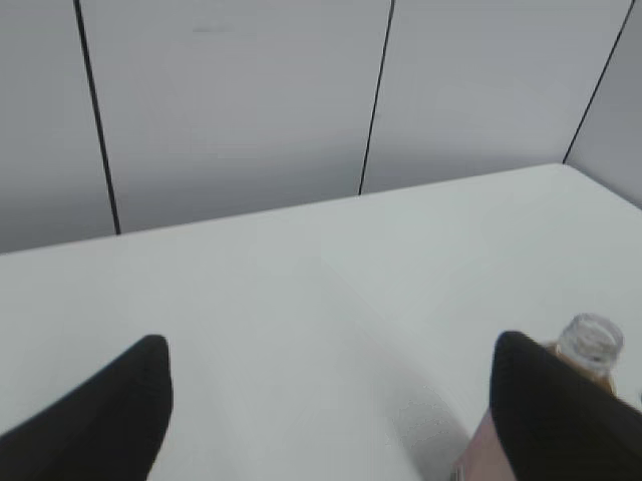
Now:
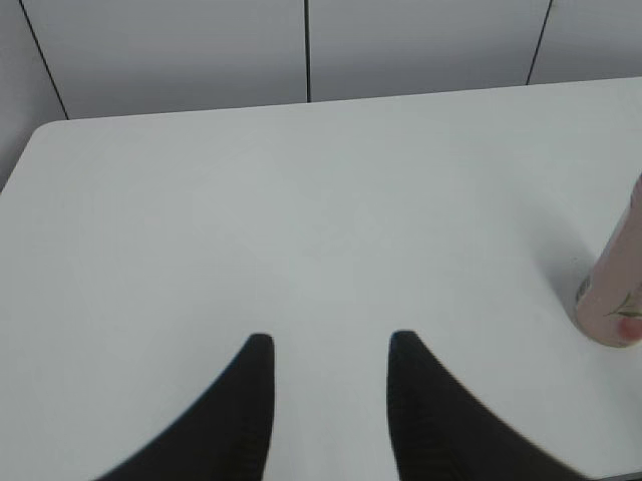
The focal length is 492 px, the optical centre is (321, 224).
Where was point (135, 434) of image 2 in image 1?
out of view
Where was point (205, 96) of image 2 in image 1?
out of view
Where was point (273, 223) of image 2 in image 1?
hidden
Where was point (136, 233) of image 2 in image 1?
out of view
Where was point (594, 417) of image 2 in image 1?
out of view
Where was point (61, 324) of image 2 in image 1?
out of view
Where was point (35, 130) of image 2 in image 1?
out of view
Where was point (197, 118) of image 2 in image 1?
out of view
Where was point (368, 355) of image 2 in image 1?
out of view
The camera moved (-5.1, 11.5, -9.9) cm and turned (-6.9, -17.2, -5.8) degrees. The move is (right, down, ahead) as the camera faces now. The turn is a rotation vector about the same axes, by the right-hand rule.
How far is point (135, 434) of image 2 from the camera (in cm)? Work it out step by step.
Match in image 1: out of view, so can't triangulate
Estimated depth ≈ 36.9 cm
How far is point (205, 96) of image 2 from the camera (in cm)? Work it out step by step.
Match in image 1: out of view, so can't triangulate
Estimated depth ≈ 78.9 cm
